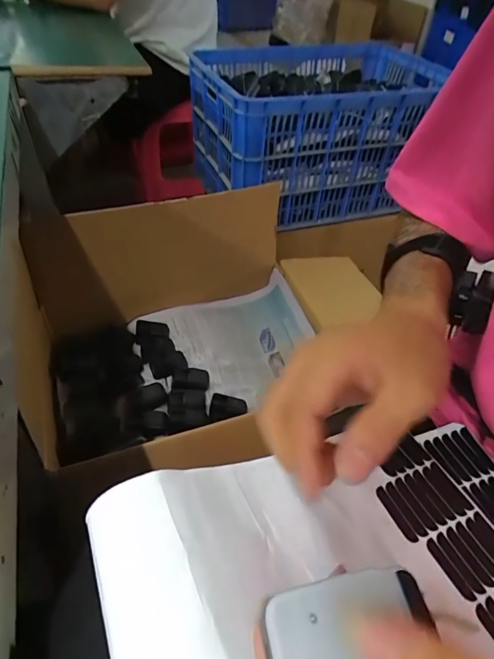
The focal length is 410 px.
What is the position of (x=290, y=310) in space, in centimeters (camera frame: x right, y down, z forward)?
(9.4, -4.1, 87.7)

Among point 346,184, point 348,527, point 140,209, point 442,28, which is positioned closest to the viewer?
point 348,527

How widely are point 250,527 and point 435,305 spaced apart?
0.18m

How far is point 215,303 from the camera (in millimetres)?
919

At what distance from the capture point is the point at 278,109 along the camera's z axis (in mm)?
778

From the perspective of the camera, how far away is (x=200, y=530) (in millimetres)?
209

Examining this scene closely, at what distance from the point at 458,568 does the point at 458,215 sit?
25.8cm

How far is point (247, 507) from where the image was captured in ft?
0.79

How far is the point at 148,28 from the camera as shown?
128.3cm

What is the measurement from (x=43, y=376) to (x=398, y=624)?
2.100 feet

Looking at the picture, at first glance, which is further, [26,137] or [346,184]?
[346,184]

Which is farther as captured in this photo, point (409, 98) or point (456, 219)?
point (409, 98)

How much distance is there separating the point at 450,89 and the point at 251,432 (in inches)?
19.12

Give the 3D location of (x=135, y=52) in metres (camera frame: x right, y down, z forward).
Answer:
(-0.360, -0.899, 1.333)

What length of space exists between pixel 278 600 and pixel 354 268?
2.898 ft

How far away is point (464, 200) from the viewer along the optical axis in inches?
13.01

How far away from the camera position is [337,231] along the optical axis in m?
1.00

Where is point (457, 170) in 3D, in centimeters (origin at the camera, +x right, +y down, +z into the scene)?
(16.6, -12.5, 32.4)

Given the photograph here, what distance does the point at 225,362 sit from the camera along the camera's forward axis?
81.0cm

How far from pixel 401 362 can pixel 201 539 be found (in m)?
0.14

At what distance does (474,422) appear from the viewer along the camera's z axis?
330 millimetres

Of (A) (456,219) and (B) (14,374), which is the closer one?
(A) (456,219)

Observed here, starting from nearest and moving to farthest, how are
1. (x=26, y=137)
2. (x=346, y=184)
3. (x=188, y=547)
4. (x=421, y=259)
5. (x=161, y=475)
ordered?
(x=188, y=547) < (x=161, y=475) < (x=421, y=259) < (x=26, y=137) < (x=346, y=184)
